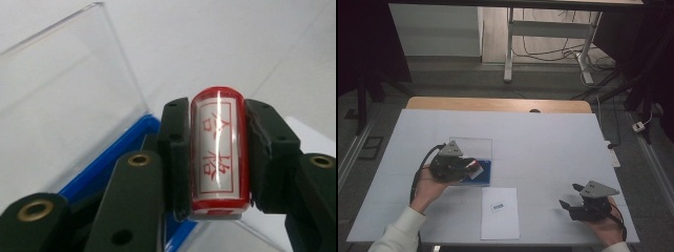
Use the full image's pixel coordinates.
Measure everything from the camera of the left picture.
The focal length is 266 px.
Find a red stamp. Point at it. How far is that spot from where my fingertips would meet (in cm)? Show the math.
Where the fingertips would meet: pixel (209, 135), depth ≈ 10.8 cm
Red stamp: pixel (218, 149), depth ≈ 10.0 cm
Ahead = object depth - fingertip depth = 10.0 - 10.8 = -0.8 cm
Right of the fingertips ≈ 0.3 cm
Down from the fingertips ≈ 0.6 cm
Straight-line distance = √(ahead² + right² + down²) = √((-0.8)² + 0.3² + 0.6²) = 1.0 cm
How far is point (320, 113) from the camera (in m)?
0.250
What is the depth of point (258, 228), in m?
0.186
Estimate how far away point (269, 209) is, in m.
0.092
